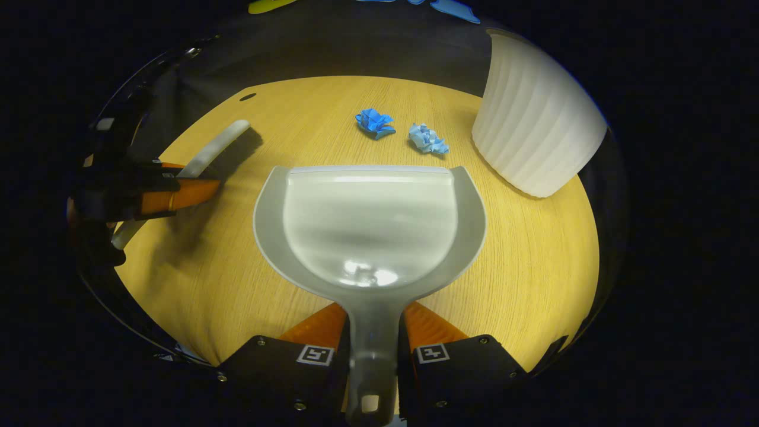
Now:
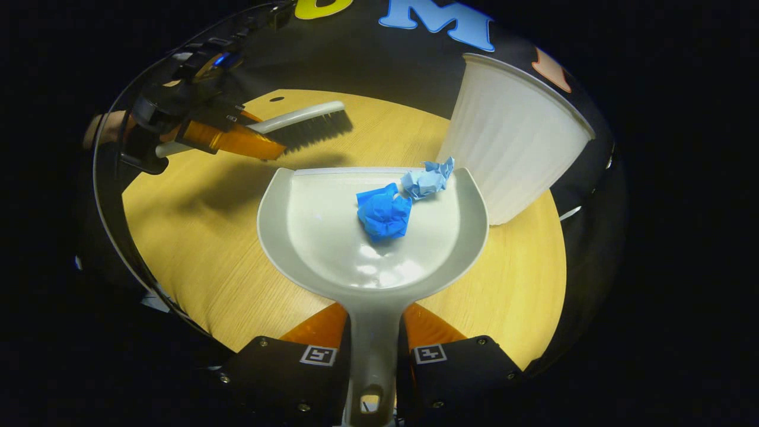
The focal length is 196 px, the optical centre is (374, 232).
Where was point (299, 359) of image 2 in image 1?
on the gripper
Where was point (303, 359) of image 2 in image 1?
on the gripper
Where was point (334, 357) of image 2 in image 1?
on the gripper
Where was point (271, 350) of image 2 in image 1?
on the gripper
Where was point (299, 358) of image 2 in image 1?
on the gripper
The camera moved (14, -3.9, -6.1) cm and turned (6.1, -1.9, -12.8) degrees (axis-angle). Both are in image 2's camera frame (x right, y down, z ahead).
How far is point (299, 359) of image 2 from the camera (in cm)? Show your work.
In image 1: it moves with the camera, so can't triangulate
Estimated depth ≈ 6.1 cm
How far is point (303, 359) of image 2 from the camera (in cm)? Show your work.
In image 1: it moves with the camera, so can't triangulate
Estimated depth ≈ 6.1 cm
